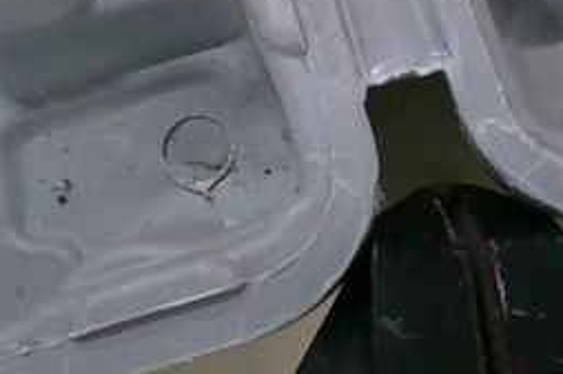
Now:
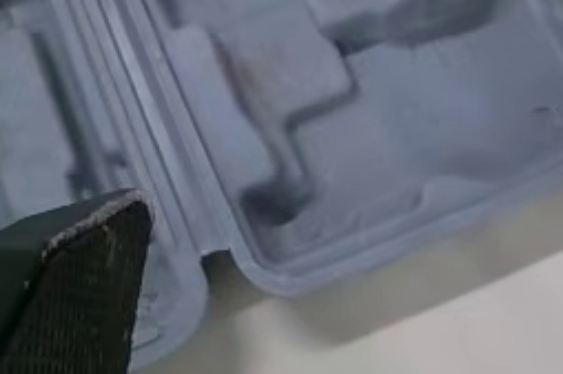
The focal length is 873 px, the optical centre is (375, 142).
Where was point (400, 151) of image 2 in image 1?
out of view
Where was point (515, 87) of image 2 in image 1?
out of view
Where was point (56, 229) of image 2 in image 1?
on the gripper
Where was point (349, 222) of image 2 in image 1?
out of view
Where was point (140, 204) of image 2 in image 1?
on the gripper
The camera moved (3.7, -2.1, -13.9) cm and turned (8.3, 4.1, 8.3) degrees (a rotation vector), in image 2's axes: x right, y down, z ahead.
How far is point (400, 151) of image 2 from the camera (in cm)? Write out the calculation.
In image 1: out of view, so can't triangulate
Depth by eye ≈ 24.5 cm
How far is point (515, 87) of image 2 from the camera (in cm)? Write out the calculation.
In image 1: out of view, so can't triangulate
Depth by eye ≈ 25.1 cm
